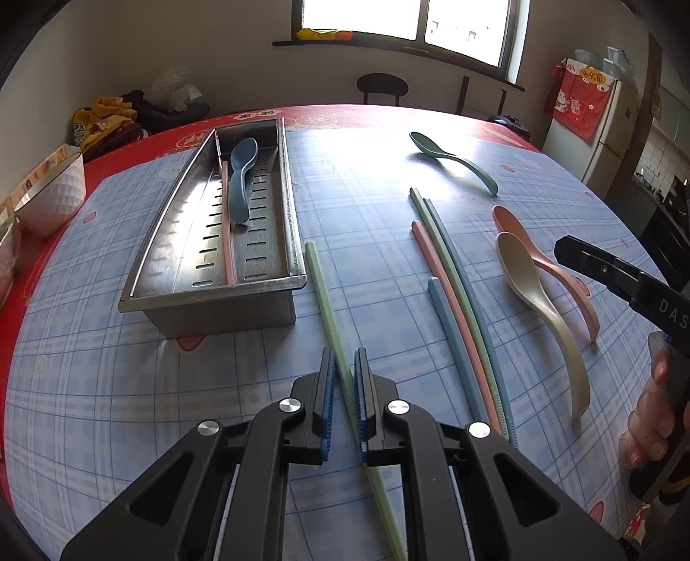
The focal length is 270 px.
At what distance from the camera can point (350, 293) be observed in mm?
161

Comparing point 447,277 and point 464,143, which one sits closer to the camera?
point 447,277

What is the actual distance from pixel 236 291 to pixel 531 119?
219.3 cm

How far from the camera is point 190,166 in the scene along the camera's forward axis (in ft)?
0.628

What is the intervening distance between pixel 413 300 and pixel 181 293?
129mm

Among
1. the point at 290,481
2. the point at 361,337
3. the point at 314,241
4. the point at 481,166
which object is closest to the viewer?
the point at 290,481

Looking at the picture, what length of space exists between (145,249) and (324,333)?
0.115 m

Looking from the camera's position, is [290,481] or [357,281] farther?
[357,281]

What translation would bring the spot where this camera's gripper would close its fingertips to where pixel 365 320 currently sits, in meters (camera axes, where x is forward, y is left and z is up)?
(0.018, -0.013, 0.016)

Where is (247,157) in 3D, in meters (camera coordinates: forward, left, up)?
(0.239, 0.098, 0.134)

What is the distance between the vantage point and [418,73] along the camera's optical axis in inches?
39.66

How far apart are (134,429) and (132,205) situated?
0.249 meters

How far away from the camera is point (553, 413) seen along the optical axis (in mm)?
109

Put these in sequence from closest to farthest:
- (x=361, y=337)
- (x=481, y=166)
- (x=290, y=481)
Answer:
(x=290, y=481) < (x=361, y=337) < (x=481, y=166)

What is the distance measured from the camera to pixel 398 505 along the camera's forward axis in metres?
0.086

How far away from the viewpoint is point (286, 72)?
88.8 centimetres

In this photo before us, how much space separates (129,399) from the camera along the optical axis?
0.103 m

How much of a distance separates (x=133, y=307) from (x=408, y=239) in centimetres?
18.5

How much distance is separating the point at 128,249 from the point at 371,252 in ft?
0.691

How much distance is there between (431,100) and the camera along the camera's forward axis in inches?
44.94

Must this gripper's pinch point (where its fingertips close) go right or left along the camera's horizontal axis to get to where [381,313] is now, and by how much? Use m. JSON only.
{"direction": "right", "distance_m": 0.023}

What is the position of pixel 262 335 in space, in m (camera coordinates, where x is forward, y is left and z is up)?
(0.139, 0.044, -0.026)

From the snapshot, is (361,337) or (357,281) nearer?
(361,337)

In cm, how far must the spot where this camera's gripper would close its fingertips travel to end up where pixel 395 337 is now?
3.2

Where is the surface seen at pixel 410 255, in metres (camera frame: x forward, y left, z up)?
(0.185, -0.048, 0.023)

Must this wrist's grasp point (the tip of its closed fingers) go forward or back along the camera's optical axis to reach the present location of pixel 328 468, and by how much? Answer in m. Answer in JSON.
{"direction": "back", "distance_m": 0.033}

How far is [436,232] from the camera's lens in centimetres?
19.6
